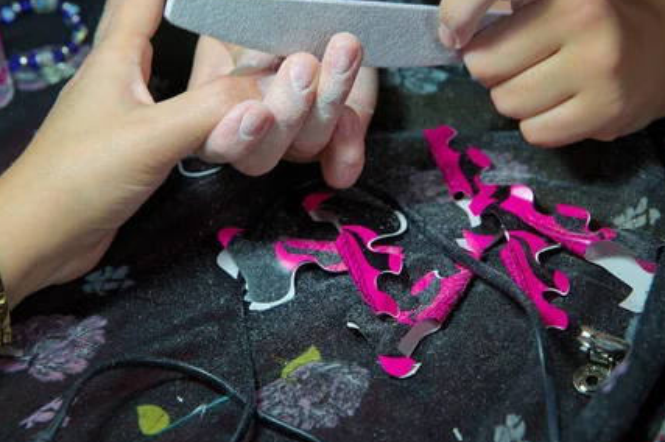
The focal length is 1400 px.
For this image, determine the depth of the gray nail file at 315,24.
Roughly 572mm.
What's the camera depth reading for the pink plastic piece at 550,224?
596mm from the camera.
